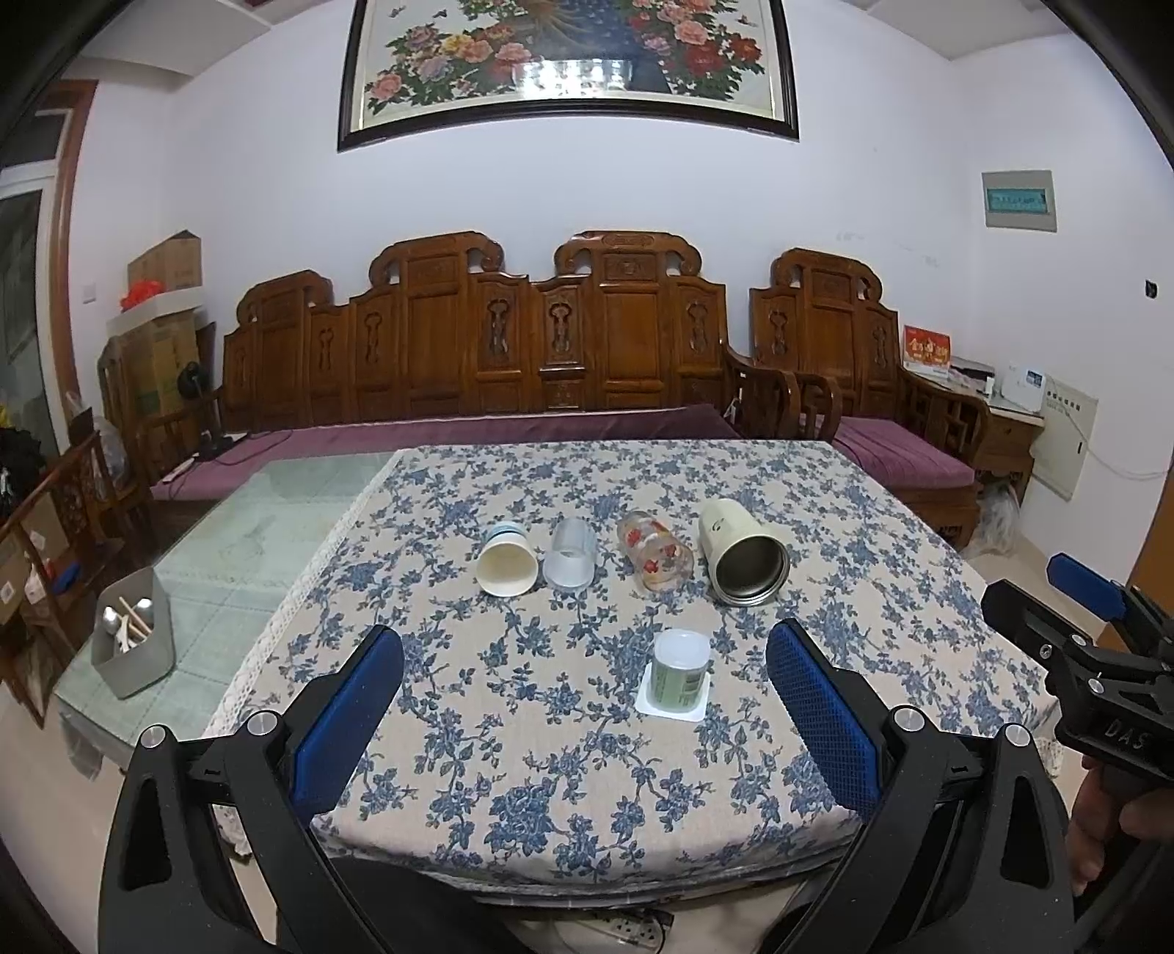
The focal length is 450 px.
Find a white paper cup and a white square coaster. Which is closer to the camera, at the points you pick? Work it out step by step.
White paper cup: at (507, 563), depth ~ 50.0 cm
White square coaster: at (650, 707), depth ~ 36.8 cm
Compare the depths: 36.8 < 50.0
Answer: white square coaster
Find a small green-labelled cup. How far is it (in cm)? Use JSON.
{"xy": [679, 671], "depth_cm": 33.6}
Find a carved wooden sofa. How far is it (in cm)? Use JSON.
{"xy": [514, 345], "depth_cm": 150.9}
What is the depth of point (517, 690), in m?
0.383
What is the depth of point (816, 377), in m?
1.067
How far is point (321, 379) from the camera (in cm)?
150.9
